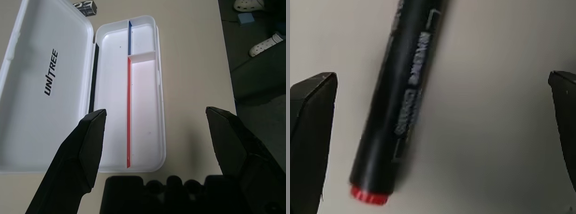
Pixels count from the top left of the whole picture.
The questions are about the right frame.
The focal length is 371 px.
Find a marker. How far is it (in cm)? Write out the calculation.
Position in the image: (407, 55)
Edge pixels: (387, 44), (434, 57)
Apparent size = sqrt((434 - 387)^2 + (57 - 44)^2) = 49 px
True size: about 2.0 cm
Depth = focal length * true size / apparent size = 371 * 2.0 / 49 = 15.1 cm
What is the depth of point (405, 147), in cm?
14.7
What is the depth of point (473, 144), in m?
0.147
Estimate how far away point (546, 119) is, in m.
0.146
